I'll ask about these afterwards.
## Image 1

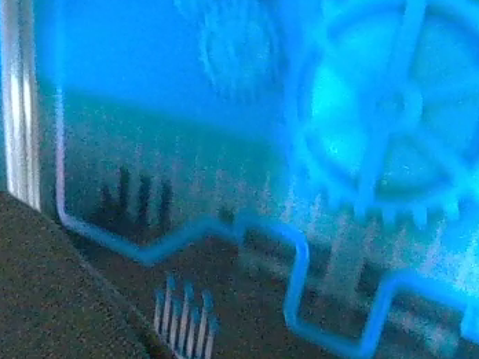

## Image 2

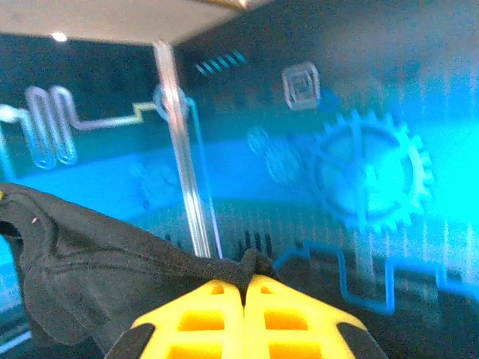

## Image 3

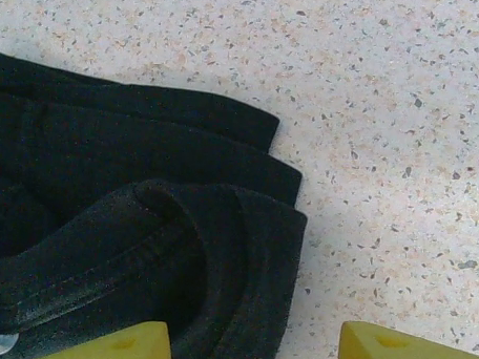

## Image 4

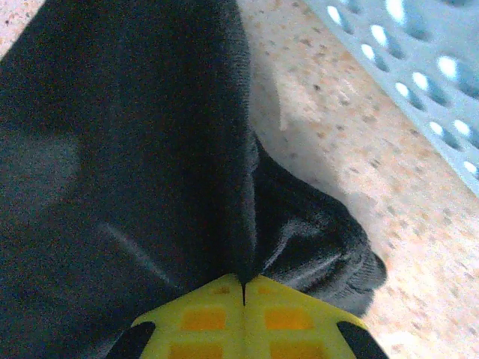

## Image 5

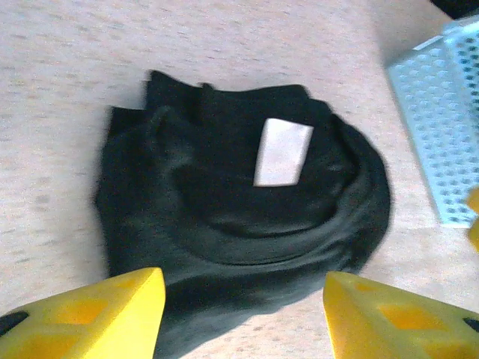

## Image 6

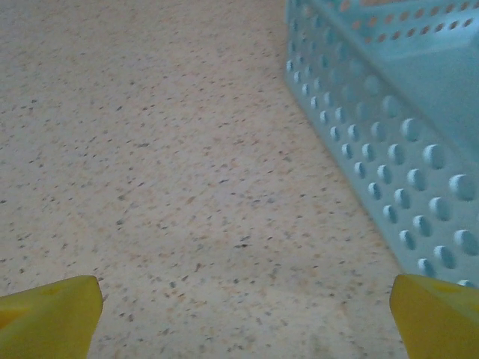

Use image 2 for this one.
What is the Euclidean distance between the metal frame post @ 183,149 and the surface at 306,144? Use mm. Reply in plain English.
The distance is about 468 mm.
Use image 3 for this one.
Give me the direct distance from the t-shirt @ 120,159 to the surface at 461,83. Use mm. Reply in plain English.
I'd say 162 mm.
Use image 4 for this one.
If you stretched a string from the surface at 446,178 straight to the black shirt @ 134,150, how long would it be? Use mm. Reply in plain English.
About 120 mm, straight-line.
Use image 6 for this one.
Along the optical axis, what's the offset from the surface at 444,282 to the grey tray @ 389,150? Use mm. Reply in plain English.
Approximately 54 mm.
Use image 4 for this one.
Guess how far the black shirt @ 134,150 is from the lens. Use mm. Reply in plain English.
It's about 123 mm away.
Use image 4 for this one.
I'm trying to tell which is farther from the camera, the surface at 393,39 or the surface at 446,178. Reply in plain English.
The surface at 446,178, by depth.
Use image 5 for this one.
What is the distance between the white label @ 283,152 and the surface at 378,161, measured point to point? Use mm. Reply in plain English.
Approximately 87 mm.
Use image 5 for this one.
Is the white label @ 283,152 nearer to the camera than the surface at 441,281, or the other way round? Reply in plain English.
It looks like the white label @ 283,152 is nearer.
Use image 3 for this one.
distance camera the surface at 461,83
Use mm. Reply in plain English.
Roughly 182 mm.
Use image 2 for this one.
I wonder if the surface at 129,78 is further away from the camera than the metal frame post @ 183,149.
no
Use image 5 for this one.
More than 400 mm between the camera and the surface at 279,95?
no
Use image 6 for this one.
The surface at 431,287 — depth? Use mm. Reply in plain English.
I'd estimate 79 mm.
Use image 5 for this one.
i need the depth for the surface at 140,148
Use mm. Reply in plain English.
The surface at 140,148 sits about 160 mm away.
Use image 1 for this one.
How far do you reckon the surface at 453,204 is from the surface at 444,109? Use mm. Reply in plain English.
Somewhere around 107 mm.
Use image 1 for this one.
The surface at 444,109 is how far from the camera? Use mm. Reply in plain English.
That's 617 mm.
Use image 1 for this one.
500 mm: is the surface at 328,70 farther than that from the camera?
yes
